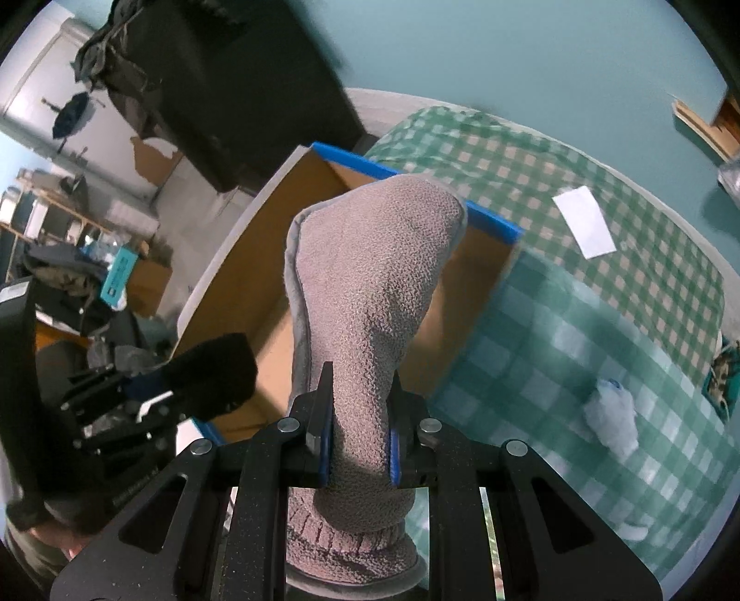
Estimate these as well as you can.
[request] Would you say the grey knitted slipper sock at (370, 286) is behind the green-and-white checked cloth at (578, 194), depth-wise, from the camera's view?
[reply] no
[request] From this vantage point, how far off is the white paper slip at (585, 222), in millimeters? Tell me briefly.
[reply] Close to 522mm.
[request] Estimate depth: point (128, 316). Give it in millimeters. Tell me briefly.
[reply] Roughly 984mm from the viewpoint.
